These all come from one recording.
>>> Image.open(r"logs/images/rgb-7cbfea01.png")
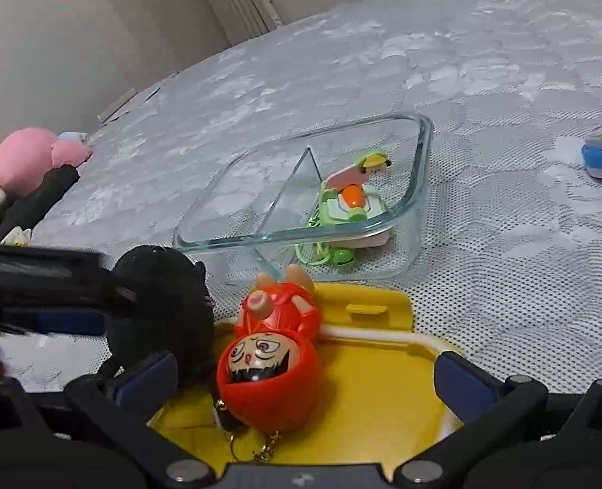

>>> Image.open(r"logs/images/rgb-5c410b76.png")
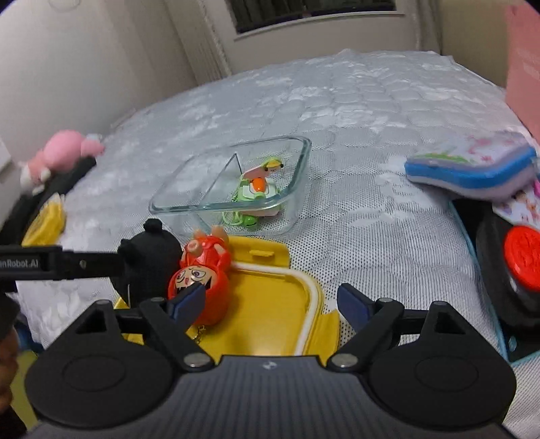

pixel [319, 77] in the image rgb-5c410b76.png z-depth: 70 centimetres
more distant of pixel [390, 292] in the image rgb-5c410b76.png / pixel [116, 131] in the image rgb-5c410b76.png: pixel [116, 131] in the image rgb-5c410b76.png
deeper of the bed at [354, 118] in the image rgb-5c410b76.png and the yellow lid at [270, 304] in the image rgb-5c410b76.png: the bed
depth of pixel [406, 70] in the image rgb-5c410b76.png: 60 centimetres
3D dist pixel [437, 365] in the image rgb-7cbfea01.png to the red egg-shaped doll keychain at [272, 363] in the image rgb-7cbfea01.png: 8 centimetres
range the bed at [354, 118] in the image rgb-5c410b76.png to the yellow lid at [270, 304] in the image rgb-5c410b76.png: 37 centimetres
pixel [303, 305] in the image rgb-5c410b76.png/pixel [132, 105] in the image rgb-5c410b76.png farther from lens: pixel [132, 105] in the image rgb-5c410b76.png
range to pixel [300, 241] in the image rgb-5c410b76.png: 25 centimetres
